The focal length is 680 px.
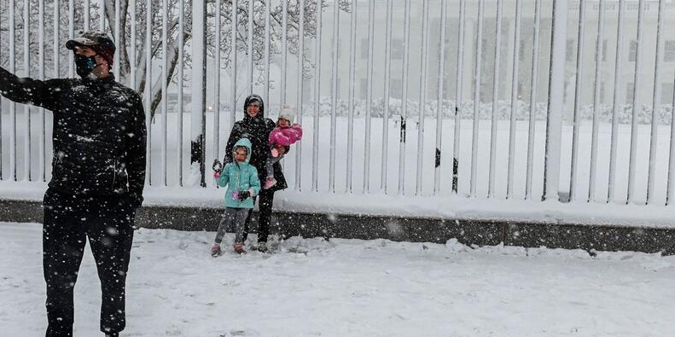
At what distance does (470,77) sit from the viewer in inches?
313

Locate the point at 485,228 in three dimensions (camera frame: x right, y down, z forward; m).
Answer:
(1.52, 0.61, 7.01)

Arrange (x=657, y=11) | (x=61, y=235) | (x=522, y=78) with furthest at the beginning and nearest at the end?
(x=522, y=78)
(x=657, y=11)
(x=61, y=235)

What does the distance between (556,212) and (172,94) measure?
4.71 meters

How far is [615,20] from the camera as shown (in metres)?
6.95

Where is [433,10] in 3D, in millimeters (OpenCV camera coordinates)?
(1012, -1659, 7184)

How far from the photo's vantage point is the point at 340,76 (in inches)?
291

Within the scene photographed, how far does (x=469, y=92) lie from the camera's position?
296 inches

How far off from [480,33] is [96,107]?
4358 millimetres

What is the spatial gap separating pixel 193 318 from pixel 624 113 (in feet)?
17.9

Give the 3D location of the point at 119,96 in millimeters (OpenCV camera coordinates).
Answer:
(-1178, -387, 3626)

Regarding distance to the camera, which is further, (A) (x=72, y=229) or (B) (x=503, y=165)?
(B) (x=503, y=165)

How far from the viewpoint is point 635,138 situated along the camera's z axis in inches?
268

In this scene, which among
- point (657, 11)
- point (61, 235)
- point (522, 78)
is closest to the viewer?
point (61, 235)

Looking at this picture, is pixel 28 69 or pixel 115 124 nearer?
pixel 115 124

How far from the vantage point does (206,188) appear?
24.8 ft

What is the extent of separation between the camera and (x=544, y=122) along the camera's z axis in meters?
7.16

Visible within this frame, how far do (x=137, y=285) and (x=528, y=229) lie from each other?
3.89m

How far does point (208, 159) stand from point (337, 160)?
1473mm

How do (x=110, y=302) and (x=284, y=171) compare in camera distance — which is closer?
(x=110, y=302)

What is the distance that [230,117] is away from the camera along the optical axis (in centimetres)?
750

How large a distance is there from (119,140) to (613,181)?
5201 mm

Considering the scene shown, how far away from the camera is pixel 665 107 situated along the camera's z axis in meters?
9.77
